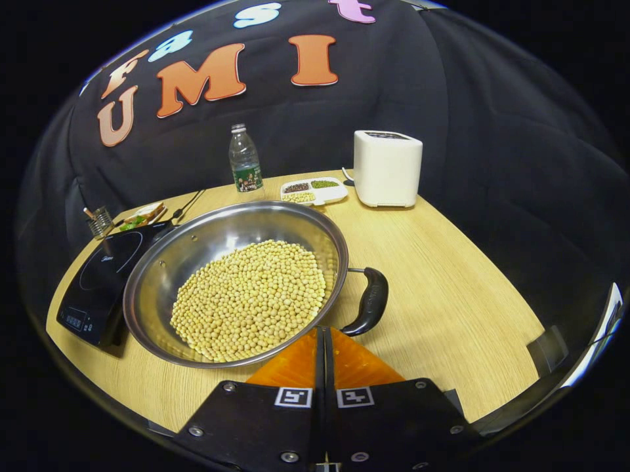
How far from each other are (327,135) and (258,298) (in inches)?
26.26

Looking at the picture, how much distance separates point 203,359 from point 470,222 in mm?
873

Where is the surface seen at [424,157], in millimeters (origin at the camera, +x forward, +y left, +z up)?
(696, -427, 352)

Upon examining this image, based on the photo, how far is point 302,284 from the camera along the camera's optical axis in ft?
0.790

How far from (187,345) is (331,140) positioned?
0.758 m

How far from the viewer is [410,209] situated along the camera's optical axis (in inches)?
16.11

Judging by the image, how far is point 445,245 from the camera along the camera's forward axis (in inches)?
11.66

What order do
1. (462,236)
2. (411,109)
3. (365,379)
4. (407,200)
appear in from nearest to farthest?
(365,379) → (462,236) → (407,200) → (411,109)

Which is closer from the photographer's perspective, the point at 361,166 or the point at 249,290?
the point at 249,290

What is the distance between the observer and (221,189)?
2.107ft

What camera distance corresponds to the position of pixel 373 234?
13.51 inches

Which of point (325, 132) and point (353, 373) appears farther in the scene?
point (325, 132)

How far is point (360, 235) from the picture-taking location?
1.132 feet

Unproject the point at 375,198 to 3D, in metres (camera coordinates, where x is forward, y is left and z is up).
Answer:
(0.398, -0.117, 0.083)

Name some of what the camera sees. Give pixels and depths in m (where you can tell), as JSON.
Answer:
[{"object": "wooden table", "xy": [445, 288], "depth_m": 0.224}, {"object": "induction cooktop", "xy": [98, 275]}]

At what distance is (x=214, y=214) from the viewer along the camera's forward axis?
0.977 feet

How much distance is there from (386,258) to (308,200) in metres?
0.233

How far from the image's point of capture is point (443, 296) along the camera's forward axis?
21.4 cm
